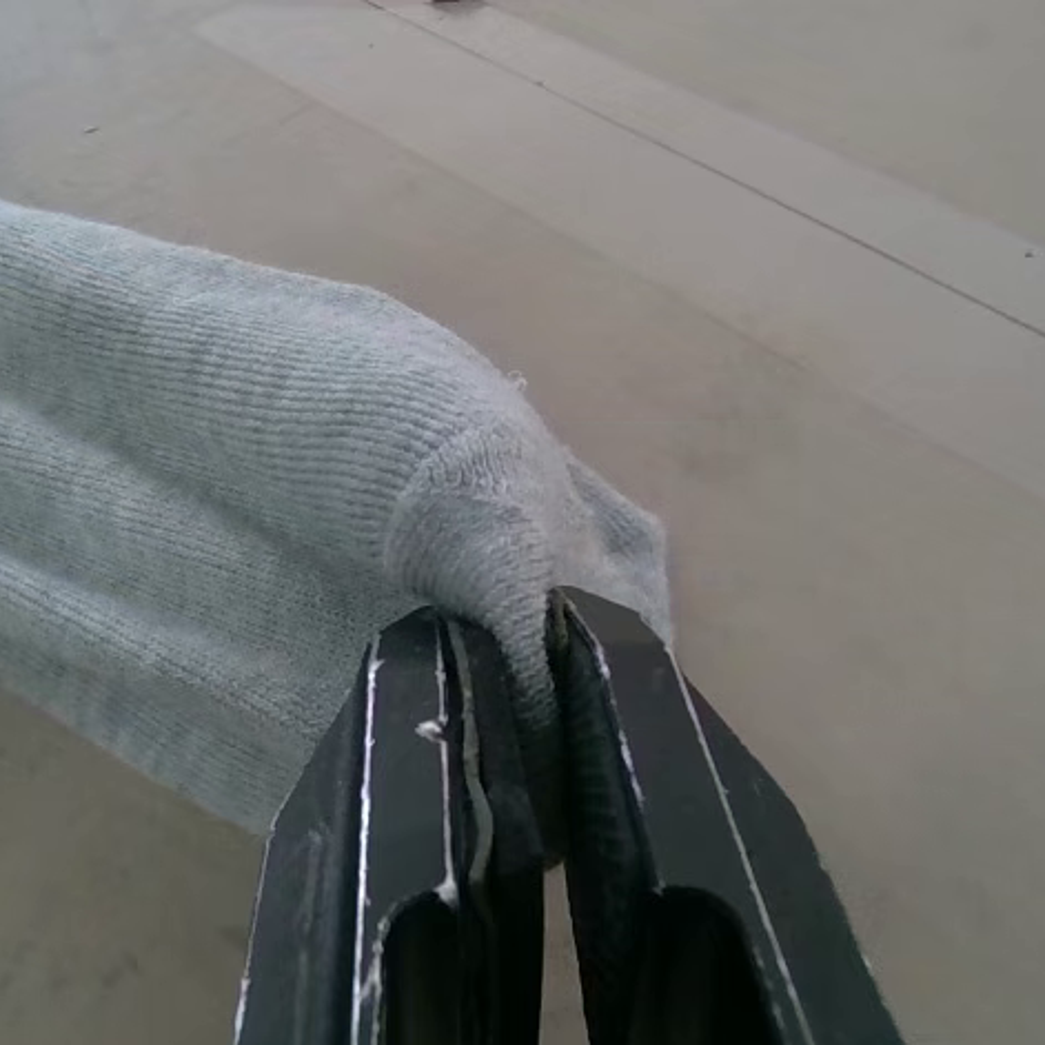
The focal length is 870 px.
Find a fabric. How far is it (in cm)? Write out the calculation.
Position in the image: (138, 475)
Endpoints: (99, 742), (223, 257)
Apparent span = √((223 − 99)² + (742 − 257)²) = 501 px
Actual span ≈ 7.2 cm
Depth = focal length × actual span ÷ apparent span = 870 × 7.2 ÷ 501 = 12.5 cm
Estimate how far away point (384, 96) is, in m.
0.224
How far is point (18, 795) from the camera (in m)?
0.125
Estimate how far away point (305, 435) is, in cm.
9.9
